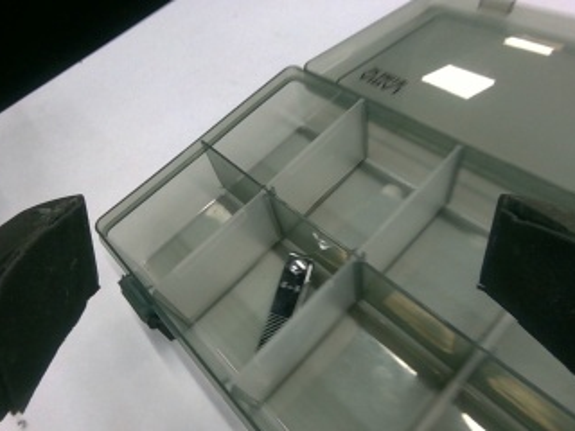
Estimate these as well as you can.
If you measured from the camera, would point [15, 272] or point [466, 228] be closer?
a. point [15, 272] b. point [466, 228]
a
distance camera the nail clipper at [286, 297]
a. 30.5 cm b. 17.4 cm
b
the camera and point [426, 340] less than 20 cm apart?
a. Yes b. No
a
